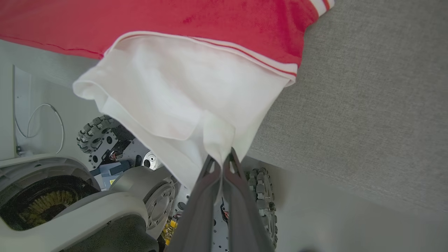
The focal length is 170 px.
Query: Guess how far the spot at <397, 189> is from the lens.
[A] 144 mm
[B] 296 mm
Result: A
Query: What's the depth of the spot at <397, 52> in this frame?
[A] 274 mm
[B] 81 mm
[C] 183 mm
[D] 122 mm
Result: D
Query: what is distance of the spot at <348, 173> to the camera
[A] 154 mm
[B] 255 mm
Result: A
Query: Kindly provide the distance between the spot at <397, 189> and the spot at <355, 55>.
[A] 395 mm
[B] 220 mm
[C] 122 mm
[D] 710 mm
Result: C
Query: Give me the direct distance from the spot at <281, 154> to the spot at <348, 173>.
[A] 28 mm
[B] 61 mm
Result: B
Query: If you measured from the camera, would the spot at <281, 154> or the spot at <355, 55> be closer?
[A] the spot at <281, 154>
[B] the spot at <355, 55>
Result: B
